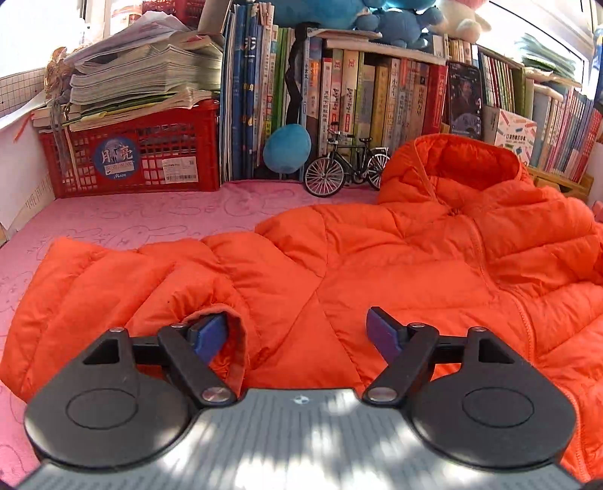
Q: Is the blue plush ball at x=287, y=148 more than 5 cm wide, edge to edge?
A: Yes.
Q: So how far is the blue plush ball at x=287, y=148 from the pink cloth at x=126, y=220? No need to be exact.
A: 25 cm.
